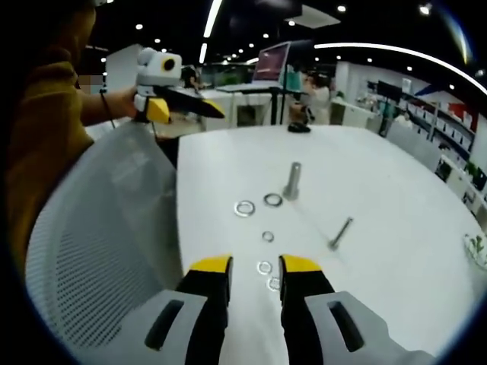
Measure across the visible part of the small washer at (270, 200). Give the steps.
Actual span ≈ 3.4 cm
Edge pixels: (263, 200), (282, 200)
Apparent span = 282 - 263 = 19 px
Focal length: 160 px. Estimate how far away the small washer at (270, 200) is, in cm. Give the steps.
Depth = focal length · actual span / apparent span = 160 · 3.4 / 19 = 28.6 cm
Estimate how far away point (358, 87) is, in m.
3.734
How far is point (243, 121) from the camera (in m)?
2.740
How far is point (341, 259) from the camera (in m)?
0.184
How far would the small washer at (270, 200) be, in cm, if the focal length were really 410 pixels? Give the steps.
Depth = focal length · actual span / apparent span = 410 · 3.4 / 19 = 73.4 cm
